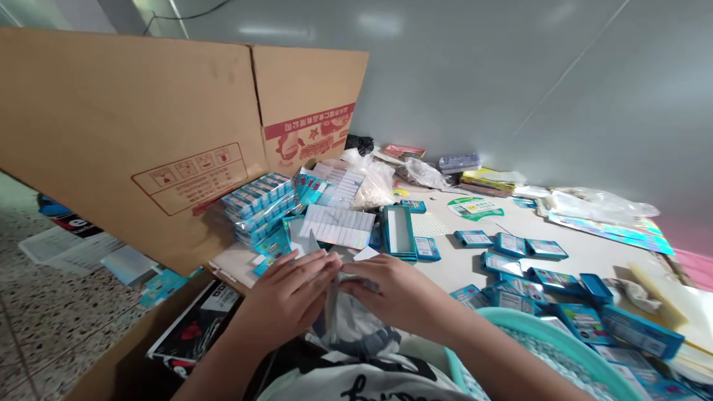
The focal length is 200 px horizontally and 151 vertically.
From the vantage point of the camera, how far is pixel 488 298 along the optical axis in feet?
2.107

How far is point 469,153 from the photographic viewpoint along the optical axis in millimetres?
1129

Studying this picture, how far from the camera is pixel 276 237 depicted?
2.452 ft

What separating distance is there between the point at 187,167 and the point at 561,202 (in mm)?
1448

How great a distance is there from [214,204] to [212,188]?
7.5cm

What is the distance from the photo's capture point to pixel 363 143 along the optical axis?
1.203 meters

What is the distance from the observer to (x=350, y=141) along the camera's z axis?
3.849ft

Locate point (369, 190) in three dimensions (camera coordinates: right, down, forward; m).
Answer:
(0.052, -0.058, 0.866)

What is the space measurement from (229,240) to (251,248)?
0.275 feet

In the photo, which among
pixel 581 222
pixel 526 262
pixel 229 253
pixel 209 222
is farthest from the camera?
pixel 581 222

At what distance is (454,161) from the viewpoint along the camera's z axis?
1.112 meters

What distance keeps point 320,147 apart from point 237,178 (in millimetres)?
425

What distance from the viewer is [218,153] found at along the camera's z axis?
0.425 m

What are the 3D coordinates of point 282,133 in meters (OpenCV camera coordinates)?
(-0.230, -0.274, 0.577)

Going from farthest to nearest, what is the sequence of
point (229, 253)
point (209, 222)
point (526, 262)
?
1. point (526, 262)
2. point (229, 253)
3. point (209, 222)

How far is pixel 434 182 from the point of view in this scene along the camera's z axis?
41.79 inches

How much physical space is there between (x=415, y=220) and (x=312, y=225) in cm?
44.3

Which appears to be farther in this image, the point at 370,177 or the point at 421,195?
the point at 421,195

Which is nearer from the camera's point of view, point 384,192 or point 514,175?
point 384,192

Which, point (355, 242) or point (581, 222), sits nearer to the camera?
point (355, 242)

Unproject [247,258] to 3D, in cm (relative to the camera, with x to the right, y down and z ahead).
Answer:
(-37.8, 26.4, 65.8)

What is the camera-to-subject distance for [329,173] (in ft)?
2.818

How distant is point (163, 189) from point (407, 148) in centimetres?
117.6
